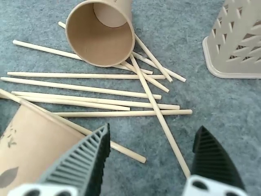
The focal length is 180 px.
- Out of pixel (203,143) and the chopsticks near (93,99), which one is the farther away? Reply in plain English.
- It's the chopsticks near (93,99).
- Let me know the depth of pixel (21,130). Reply in plain English.
- Approximately 0.126 metres.
- Depth of pixel (139,182) from the viewer? Reply in plain English.
- Approximately 0.174 metres.
- Checking: how far is pixel (234,31) from my camera right now? Reply in plain English.
- I'd estimate 0.186 metres.
- dist pixel (203,143) to pixel (119,86)? Reply in plain English.
- My estimate is 0.133 metres.
- From where this photo was taken, how far away is pixel (119,86)? Reply in plain English.
- About 0.221 metres.
- How far is pixel (21,130) to the chopsticks near (93,99)? Reply in plain English.
- Around 0.090 metres, point to point.
- Distance of pixel (235,130) from the lens? Reply in plain English.
- Around 0.199 metres.
